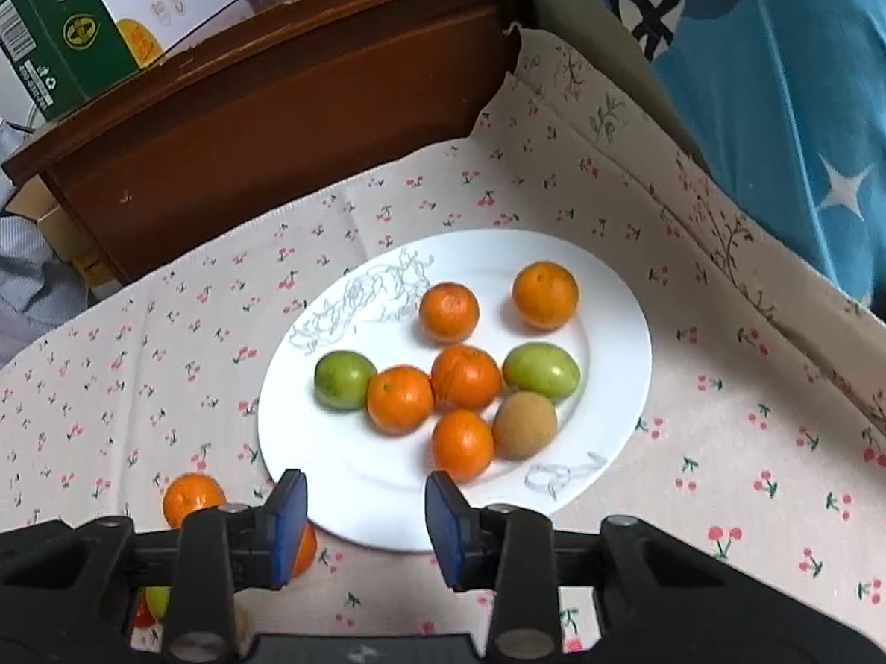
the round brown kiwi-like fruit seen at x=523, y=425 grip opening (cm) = 3
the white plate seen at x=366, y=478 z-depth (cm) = 25
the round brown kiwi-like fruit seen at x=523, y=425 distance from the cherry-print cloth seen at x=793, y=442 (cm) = 12
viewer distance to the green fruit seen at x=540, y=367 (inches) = 9
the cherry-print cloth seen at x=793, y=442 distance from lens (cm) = 18
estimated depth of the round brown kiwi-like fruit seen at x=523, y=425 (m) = 0.22
